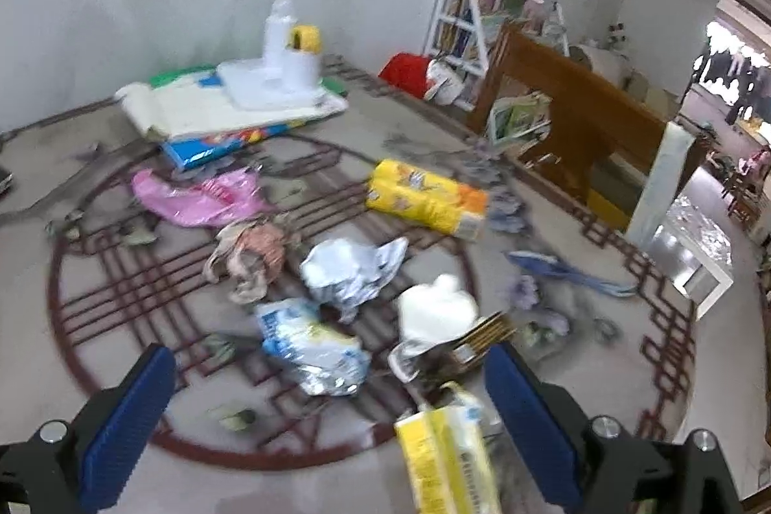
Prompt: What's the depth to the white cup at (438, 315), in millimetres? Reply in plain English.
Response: Measured from the camera, the white cup at (438, 315) is 250 mm away.

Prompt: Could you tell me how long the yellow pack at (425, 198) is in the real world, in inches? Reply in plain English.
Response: Measured along its longest side, the yellow pack at (425, 198) is about 5.3 in.

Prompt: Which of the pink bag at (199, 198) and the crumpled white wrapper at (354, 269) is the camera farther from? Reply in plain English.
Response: Depth comparison of the pink bag at (199, 198) and the crumpled white wrapper at (354, 269): the farther is the pink bag.

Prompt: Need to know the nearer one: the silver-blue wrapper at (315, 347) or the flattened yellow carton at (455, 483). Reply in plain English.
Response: Measured from the camera, the closer of the silver-blue wrapper at (315, 347) and the flattened yellow carton at (455, 483) is the flattened yellow carton.

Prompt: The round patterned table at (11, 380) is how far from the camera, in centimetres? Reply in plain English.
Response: Relative to the camera, the round patterned table at (11, 380) sits at a depth of 22.6 cm.

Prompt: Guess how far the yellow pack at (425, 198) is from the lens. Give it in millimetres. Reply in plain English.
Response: The yellow pack at (425, 198) appears at a camera distance of 424 mm.

